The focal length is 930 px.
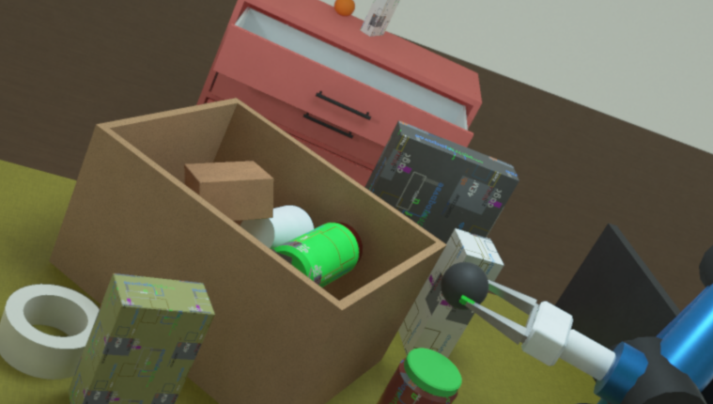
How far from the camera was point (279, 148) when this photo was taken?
140.1 cm

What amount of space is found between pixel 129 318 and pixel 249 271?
17.3 cm

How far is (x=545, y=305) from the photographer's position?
51.03 inches

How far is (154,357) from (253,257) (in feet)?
0.53

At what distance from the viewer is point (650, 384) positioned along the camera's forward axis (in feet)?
3.95

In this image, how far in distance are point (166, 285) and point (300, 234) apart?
32.2cm

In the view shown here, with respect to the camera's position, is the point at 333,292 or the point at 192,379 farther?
the point at 333,292

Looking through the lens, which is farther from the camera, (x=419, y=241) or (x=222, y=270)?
(x=419, y=241)

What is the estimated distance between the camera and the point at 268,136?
4.612ft

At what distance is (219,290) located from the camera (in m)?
1.14

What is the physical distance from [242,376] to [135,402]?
14.2 cm

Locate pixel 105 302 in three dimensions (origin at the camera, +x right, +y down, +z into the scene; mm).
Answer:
(-273, 109, 1017)

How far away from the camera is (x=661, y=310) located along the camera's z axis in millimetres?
1521

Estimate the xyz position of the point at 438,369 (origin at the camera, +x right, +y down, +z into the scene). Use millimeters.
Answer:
(109, 224, 1247)

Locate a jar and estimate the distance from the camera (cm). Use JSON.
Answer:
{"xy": [419, 391], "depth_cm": 121.9}

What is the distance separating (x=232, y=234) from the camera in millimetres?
1109

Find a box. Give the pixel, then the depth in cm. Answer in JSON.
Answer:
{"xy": [139, 351], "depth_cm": 101.6}

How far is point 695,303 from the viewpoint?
1302 mm
